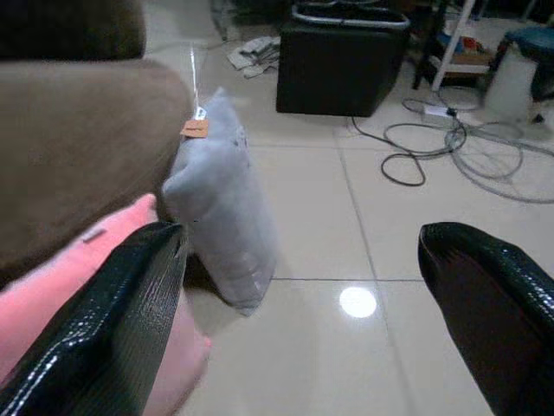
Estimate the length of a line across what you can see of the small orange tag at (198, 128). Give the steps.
Actual size ≈ 4.1 cm
Opposite edges: (183, 128), (208, 128)
Size in pixels = 208 − 183 = 25 px
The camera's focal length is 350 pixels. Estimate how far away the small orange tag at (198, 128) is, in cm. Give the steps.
Depth = focal length × actual size ÷ size in pixels = 350 × 4.1 ÷ 25 = 57.4 cm
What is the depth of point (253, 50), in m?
1.60
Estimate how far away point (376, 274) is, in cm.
82.9
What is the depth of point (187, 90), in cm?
72.9
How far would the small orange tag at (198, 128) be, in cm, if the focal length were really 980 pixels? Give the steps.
Depth = focal length × actual size ÷ size in pixels = 980 × 4.1 ÷ 25 = 160.7 cm
